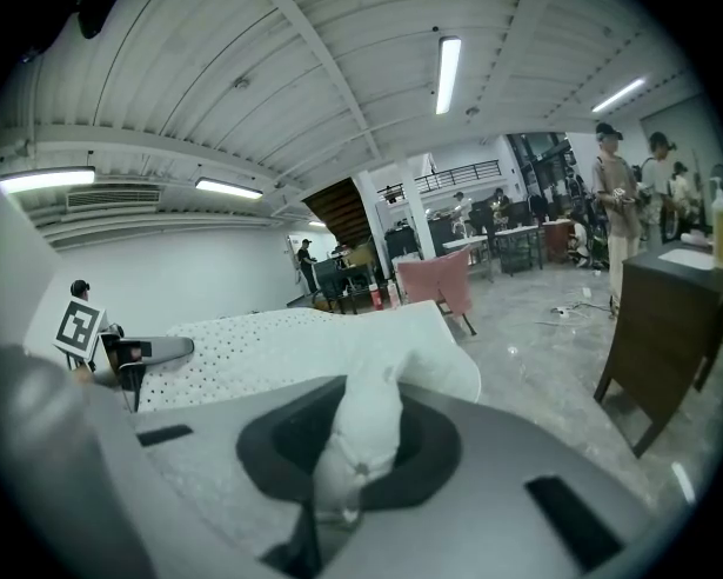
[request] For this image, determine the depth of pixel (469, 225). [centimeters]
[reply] 313.3cm.
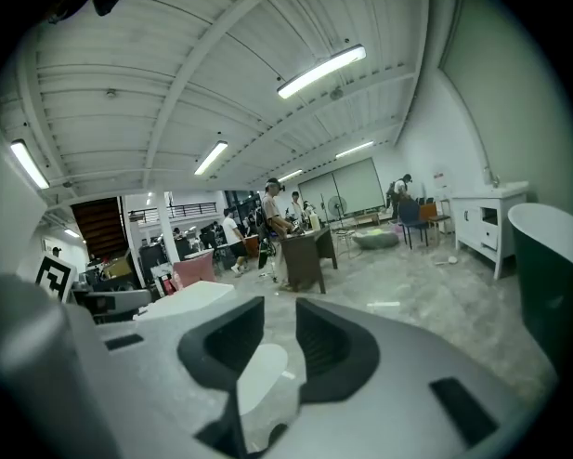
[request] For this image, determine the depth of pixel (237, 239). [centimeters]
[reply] 315.1cm.
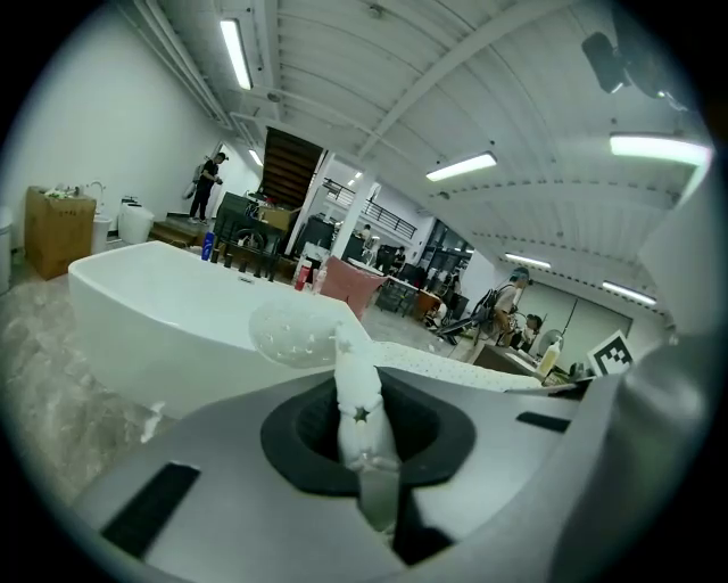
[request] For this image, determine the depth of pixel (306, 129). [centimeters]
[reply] 241.2cm.
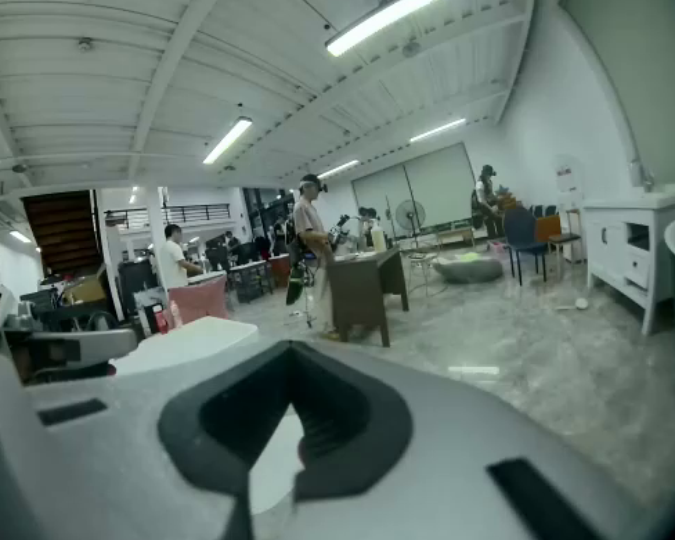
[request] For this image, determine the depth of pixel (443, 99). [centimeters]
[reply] 297.1cm.
